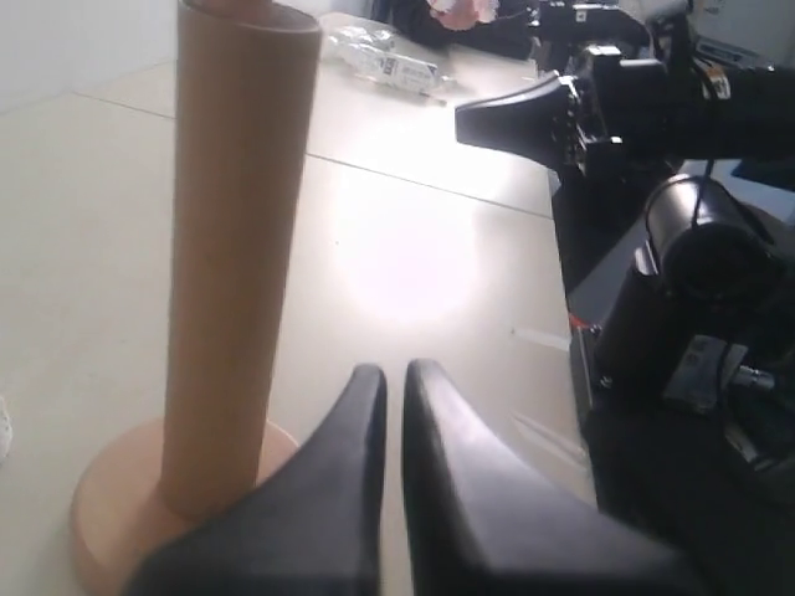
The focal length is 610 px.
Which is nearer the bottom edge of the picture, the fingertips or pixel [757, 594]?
Pixel [757, 594]

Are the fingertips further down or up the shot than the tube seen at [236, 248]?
Down

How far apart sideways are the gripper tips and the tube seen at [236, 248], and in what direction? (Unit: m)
Left 0.062 m

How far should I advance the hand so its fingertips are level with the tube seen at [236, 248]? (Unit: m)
0.120 m

